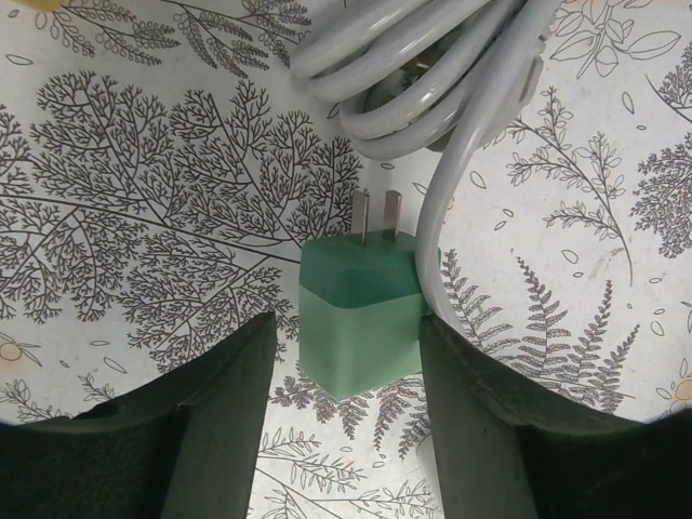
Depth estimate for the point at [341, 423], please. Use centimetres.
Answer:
About 18.6 centimetres.
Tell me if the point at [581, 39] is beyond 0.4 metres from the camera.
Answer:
No
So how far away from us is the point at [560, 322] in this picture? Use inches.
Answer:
Depth: 7.4 inches.
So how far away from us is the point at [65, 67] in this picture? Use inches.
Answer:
5.4 inches from the camera.
